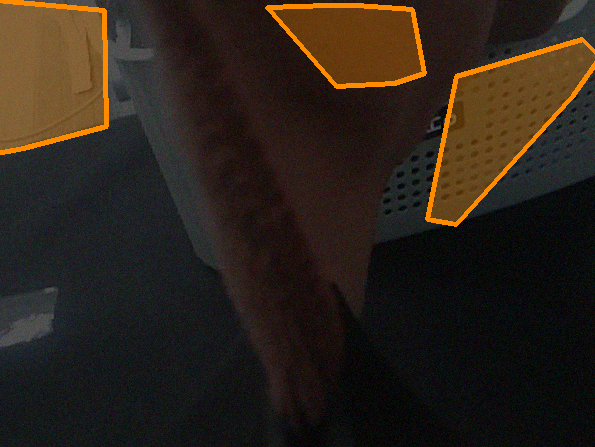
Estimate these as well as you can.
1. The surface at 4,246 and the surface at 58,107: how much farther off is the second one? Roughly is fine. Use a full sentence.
The front-to-back separation from the surface at 4,246 back to the surface at 58,107 is 146 centimetres.
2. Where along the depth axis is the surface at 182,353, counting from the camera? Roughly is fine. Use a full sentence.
The z-distance from the camera to the surface at 182,353 is 46 centimetres.
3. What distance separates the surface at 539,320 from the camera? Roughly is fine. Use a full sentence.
From the lens, the surface at 539,320 is about 43 centimetres away.
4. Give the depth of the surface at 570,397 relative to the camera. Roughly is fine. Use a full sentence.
In this image, the depth of the surface at 570,397 is roughly 39 centimetres.
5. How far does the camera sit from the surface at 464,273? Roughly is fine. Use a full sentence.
The estimated depth of the surface at 464,273 from the camera is 46 centimetres.
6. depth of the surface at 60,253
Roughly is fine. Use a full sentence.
The surface at 60,253 sits 54 centimetres from the camera.
